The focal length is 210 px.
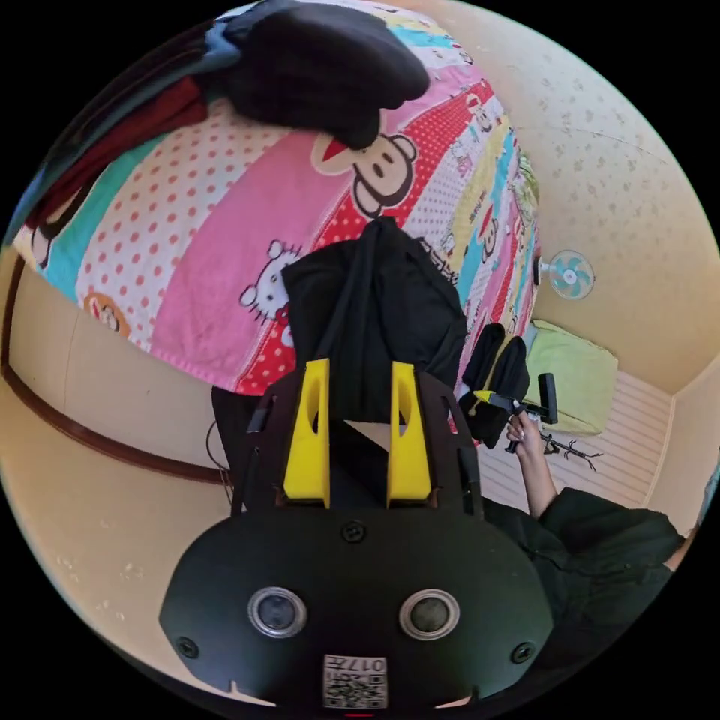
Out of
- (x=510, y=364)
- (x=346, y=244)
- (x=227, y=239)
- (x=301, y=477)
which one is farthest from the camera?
(x=510, y=364)

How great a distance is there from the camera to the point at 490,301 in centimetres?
62.6

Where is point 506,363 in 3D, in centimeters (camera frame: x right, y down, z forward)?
(42.1, -1.1, 54.4)

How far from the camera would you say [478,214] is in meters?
0.42

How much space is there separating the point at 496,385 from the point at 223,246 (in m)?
0.68

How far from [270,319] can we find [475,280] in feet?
1.81

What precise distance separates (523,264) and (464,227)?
762 millimetres

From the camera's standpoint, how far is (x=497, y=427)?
583 mm

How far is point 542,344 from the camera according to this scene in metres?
1.65

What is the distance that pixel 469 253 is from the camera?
451 millimetres

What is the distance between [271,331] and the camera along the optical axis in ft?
0.69

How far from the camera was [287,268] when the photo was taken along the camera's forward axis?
196mm

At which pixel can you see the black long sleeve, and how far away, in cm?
[375,315], 26.3 cm

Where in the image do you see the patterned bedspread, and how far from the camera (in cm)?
(195,247), 13.5 cm

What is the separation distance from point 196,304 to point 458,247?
1.625 ft

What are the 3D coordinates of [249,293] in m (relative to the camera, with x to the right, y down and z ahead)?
(-0.113, -0.072, 0.184)

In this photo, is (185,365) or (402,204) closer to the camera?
(185,365)

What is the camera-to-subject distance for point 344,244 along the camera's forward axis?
0.740 ft

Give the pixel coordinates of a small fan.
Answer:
[570, 274]

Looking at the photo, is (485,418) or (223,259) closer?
(223,259)
